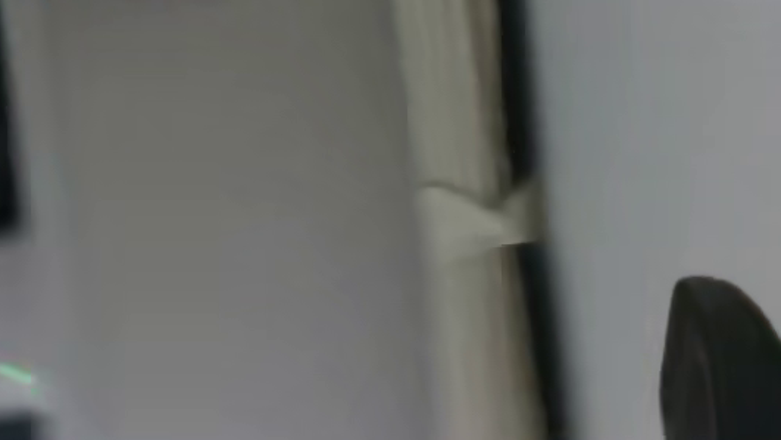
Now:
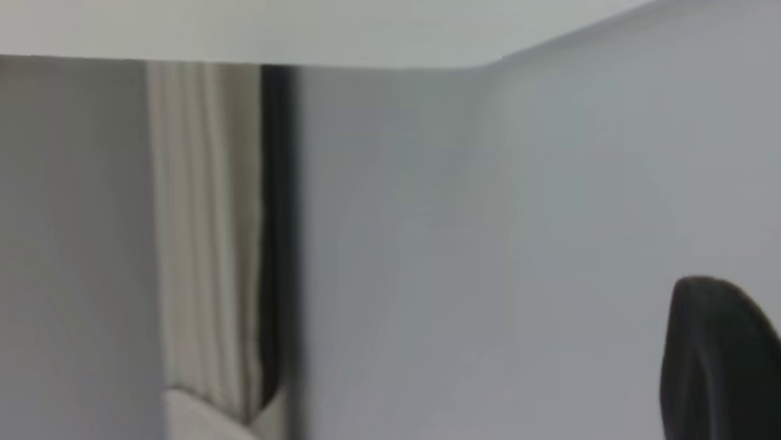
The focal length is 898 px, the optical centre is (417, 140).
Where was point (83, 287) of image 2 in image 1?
[338, 110]
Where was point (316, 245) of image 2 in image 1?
[540, 33]
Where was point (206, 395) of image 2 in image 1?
[457, 187]
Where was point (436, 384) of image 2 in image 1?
[666, 128]
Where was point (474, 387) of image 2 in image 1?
[703, 118]
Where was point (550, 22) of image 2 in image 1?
out of view
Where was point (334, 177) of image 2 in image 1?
out of view
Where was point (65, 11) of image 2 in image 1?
out of view
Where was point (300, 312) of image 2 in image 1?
[532, 102]
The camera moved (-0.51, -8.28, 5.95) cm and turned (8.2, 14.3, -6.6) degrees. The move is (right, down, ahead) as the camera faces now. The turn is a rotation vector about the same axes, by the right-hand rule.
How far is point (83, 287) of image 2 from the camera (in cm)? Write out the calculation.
In image 1: (338, 110)
Lens distortion: small
Corrected for the turn = (338, 110) rotated by (-8.2, -14.3, 6.6) degrees = (98, 218)
Parallax in y = 218 - 287 = -69 px
Pixels from centre = 218 - 140 = 78 px
Depth = (focal length * move down - pixels from centre * move ahead) / parallax = (898 * (-8.28) - 78 * 5.95) / (-69) = (-7435.44 - 464.1) / (-69) = -7899.54 / (-69) = 114.5 cm
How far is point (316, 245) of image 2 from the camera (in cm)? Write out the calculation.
In image 1: (540, 33)
Lens distortion: small
Corrected for the turn = (540, 33) rotated by (-8.2, -14.3, 6.6) degrees = (319, 164)
Parallax in y = 164 - 245 = -81 px
Pixels from centre = 164 - 140 = 24 px
Depth = (focal length * move down - pixels from centre * move ahead) / parallax = (898 * (-8.28) - 24 * 5.95) / (-81) = (-7435.44 - 142.8) / (-81) = -7578.24 / (-81) = 93.6 cm
